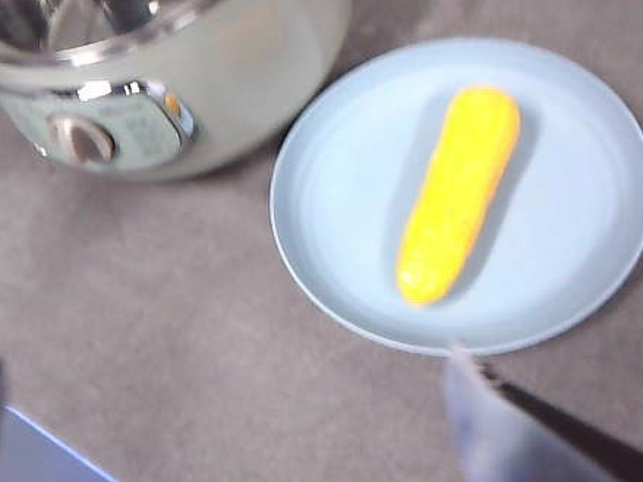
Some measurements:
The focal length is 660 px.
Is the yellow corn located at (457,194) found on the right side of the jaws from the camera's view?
Yes
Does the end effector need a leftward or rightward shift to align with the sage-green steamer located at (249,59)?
right
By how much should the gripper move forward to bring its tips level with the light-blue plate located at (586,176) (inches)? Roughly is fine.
9
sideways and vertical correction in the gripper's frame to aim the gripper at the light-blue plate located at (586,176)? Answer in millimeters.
right 195, down 24
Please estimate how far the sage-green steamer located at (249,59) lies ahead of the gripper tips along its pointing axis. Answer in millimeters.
257
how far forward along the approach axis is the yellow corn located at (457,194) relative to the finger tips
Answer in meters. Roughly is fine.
0.22
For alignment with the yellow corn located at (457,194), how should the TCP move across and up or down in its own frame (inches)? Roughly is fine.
right 5, down 1
